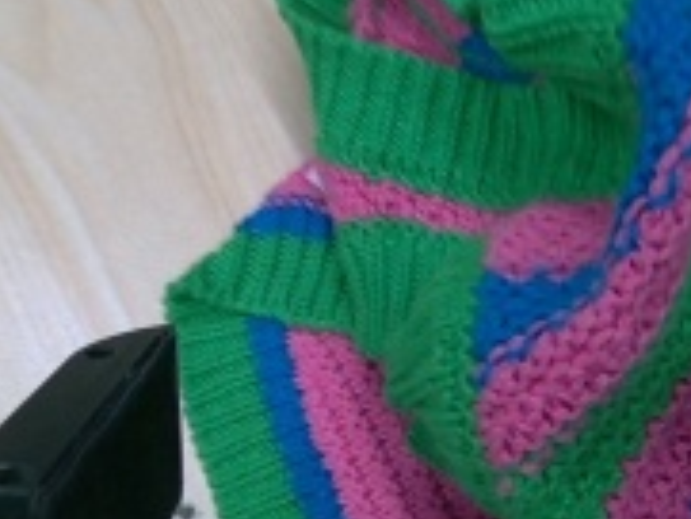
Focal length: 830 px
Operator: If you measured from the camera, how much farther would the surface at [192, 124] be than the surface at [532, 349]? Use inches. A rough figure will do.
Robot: 3 inches
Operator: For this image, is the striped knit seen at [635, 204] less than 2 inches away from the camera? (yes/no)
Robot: no
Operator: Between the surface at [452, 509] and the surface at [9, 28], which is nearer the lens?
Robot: the surface at [452, 509]
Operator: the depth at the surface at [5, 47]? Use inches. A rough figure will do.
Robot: 8 inches
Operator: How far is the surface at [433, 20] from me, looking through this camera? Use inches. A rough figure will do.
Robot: 6 inches
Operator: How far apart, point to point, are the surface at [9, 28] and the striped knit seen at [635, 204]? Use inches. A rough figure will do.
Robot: 7 inches
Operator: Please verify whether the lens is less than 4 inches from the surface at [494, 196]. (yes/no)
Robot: no
